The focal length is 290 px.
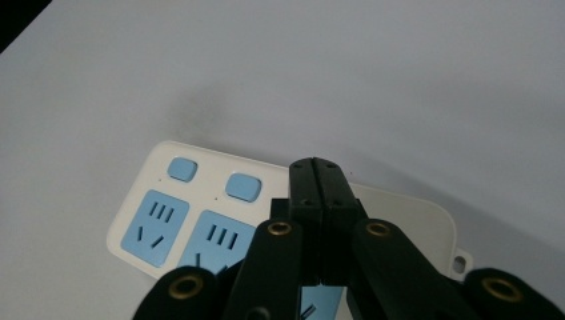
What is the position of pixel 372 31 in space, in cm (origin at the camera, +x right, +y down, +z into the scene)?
(5.9, -8.4, 18.8)

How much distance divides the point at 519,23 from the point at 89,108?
33.3 centimetres

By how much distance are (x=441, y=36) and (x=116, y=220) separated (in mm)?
215

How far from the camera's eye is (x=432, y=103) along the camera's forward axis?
0.154 m

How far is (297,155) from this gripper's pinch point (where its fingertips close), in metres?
0.059

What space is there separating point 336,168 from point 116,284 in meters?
0.164

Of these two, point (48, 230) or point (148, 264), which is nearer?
point (148, 264)

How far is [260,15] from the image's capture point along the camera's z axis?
23.6cm

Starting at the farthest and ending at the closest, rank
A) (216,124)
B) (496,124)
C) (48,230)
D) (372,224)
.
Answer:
1. (48,230)
2. (216,124)
3. (496,124)
4. (372,224)

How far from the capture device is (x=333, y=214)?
0.075 m

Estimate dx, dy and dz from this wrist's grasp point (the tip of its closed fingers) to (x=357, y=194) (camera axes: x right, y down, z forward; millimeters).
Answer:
(22, 5, 3)

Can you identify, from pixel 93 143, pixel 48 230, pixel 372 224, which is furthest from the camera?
pixel 93 143

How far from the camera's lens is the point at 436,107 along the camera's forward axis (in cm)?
15.2

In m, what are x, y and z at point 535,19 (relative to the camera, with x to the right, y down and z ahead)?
(0.134, -0.075, 0.152)

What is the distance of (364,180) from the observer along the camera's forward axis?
0.151 meters

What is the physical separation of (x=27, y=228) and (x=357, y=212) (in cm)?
28.0

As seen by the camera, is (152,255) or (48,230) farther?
(48,230)

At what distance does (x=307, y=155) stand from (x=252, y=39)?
11.6 centimetres

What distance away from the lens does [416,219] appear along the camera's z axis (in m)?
0.111

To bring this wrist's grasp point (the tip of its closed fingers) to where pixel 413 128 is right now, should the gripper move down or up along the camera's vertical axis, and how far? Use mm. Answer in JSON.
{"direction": "up", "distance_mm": 25}

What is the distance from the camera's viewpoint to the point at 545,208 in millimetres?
119

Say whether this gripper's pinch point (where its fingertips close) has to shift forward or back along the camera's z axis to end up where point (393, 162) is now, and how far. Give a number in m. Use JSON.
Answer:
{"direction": "forward", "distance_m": 0.036}

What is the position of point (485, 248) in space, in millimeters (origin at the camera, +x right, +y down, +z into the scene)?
(86, 37, 121)

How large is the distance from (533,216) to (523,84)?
2.60 inches

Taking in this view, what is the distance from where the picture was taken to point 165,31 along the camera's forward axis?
0.280 meters

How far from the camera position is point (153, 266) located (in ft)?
0.461

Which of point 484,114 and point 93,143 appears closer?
point 484,114
